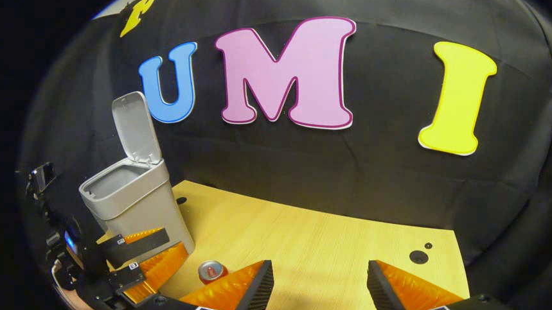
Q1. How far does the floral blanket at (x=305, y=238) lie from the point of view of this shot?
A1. I can't spot any floral blanket.

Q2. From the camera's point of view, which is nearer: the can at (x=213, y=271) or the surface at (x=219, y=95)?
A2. Pretty sure it's the can at (x=213, y=271).

